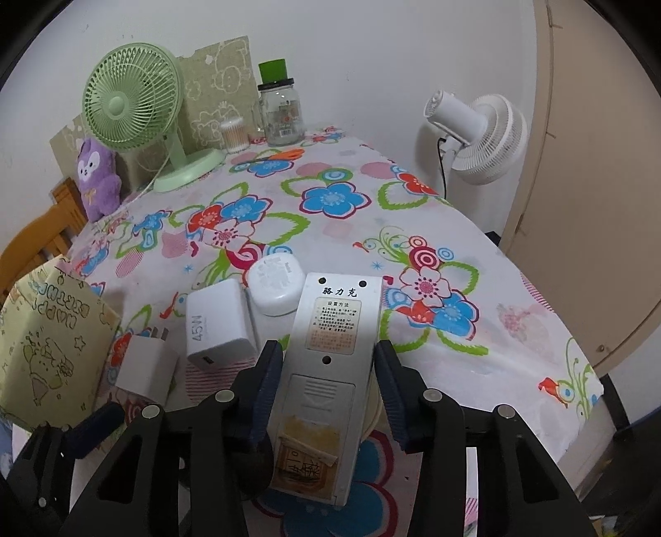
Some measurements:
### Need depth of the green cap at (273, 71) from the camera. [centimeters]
approx. 34.3cm

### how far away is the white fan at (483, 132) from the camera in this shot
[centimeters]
approx. 47.2cm

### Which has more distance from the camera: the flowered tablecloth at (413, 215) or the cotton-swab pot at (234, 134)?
the cotton-swab pot

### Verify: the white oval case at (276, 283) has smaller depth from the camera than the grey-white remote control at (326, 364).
no

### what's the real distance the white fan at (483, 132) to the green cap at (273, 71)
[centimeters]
approx. 51.2cm

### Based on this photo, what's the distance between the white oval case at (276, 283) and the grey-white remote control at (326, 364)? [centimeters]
approx. 8.4cm

